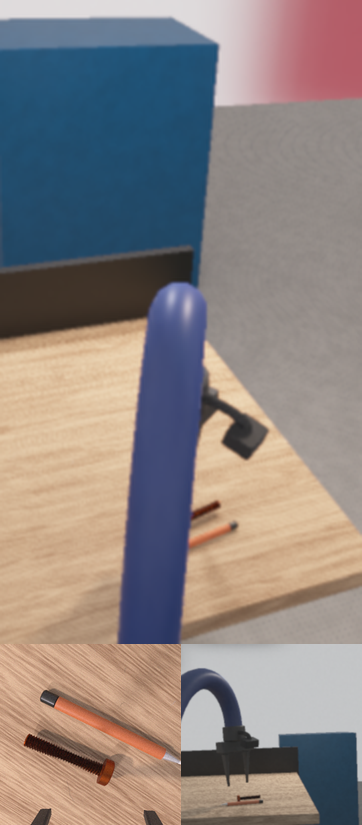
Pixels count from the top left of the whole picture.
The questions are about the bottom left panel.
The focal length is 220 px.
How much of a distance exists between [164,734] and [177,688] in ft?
0.129

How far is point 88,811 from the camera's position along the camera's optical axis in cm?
21.0

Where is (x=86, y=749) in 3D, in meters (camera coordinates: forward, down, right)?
(0.193, 0.014, -0.004)

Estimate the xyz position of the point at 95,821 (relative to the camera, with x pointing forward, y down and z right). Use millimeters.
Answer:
(212, 85, 5)

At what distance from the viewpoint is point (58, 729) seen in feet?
0.624

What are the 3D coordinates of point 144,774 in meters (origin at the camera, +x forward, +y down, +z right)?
(0.196, 0.036, 0.049)

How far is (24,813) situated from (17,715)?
0.098 meters

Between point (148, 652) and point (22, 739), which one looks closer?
point (148, 652)

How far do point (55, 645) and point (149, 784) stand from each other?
145 millimetres

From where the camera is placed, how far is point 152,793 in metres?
0.200

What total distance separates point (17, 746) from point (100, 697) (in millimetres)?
87

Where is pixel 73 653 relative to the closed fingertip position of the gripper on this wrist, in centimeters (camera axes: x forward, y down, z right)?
(2.8, -11.7, -1.8)

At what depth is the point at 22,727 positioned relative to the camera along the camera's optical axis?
0.630ft

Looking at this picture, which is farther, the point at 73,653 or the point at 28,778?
the point at 28,778

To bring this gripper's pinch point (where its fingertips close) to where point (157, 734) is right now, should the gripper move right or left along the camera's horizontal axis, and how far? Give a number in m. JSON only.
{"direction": "right", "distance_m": 0.053}

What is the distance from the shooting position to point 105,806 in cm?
20.7

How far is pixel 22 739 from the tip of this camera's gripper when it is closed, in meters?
0.095

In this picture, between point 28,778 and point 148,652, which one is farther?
point 28,778

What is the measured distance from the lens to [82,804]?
0.208 metres

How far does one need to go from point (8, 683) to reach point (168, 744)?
146mm

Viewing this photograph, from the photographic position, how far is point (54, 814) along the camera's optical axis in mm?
213

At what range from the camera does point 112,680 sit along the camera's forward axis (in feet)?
0.580

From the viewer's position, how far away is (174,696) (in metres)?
0.177

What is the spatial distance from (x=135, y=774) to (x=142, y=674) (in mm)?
87
